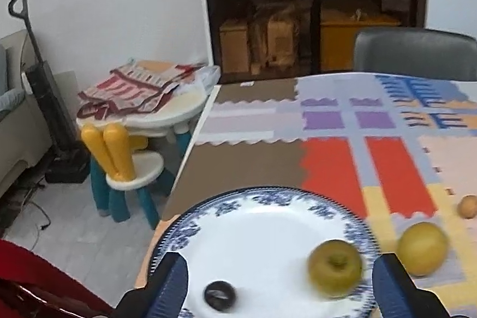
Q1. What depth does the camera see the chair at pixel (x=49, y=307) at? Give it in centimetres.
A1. 29.7

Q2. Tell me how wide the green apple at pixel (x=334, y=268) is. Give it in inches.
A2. 1.8

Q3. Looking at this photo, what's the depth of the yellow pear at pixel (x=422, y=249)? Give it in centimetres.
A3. 26.7

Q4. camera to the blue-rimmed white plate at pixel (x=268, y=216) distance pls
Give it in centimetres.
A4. 35.8

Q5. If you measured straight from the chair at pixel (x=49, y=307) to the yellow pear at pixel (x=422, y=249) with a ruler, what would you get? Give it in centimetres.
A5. 40.0

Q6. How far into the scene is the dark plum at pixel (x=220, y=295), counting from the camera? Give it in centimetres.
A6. 25.5

